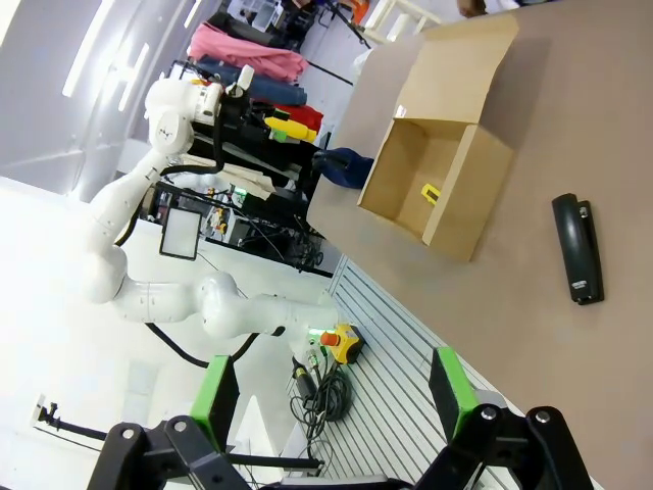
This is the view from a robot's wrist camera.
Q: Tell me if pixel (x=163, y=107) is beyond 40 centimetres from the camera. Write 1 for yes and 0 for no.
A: 1
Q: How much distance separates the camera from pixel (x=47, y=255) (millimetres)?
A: approximately 1444 millimetres
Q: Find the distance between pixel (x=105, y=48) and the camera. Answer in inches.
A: approximately 114.8 inches
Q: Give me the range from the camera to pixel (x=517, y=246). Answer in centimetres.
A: approximately 44.5 centimetres
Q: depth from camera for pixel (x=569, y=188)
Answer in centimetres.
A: approximately 38.6 centimetres
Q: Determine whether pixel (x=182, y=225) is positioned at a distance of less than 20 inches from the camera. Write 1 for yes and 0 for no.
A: 0
